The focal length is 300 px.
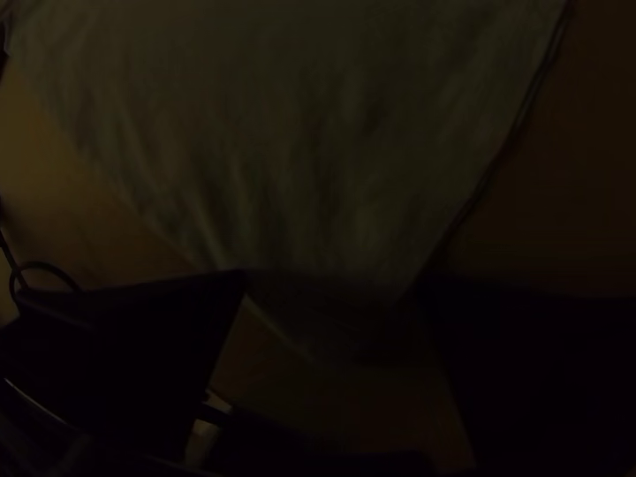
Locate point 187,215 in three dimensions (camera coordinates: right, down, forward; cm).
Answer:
(-5.8, -0.9, 12.7)

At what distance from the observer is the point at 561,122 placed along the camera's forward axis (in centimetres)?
8.8

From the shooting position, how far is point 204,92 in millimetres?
112

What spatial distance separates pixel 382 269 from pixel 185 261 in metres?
0.089

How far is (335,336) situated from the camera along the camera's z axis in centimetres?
13.0

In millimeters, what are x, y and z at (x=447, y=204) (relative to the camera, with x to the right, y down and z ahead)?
(49, -12, 107)

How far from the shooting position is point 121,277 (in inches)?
5.76

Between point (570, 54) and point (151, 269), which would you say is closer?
point (570, 54)

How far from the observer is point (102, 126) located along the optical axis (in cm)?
12.6

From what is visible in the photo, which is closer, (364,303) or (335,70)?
(335,70)

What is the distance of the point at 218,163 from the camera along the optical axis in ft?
0.391

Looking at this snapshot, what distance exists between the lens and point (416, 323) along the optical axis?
0.123m

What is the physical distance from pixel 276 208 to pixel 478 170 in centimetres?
8.0

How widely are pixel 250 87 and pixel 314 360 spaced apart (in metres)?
0.124

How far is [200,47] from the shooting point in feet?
0.351

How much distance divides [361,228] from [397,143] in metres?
0.035

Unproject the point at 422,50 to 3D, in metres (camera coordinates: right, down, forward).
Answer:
(0.039, -0.070, 0.093)

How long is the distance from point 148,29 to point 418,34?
0.425 feet

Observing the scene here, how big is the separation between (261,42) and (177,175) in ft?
0.223

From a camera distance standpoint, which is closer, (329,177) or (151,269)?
(329,177)

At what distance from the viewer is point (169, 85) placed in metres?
0.114
